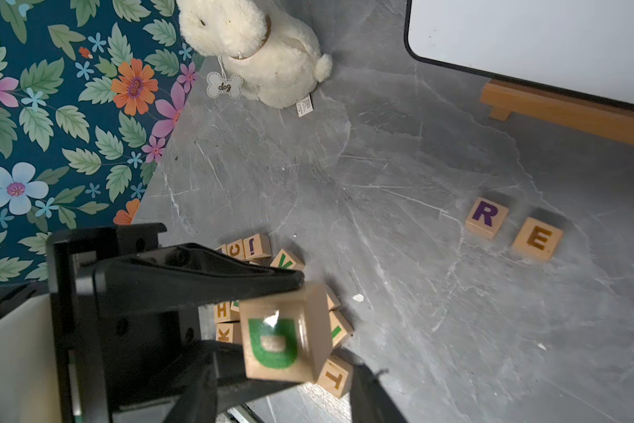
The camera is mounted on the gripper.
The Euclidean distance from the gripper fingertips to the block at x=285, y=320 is 2.2 cm.
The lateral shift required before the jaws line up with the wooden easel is 26.0 cm to the right.
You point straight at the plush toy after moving 4.6 cm to the left and 10.4 cm up.
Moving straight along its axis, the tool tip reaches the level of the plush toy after 31.4 cm.
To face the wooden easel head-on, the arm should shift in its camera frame up.
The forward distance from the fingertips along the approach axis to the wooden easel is 23.2 cm.
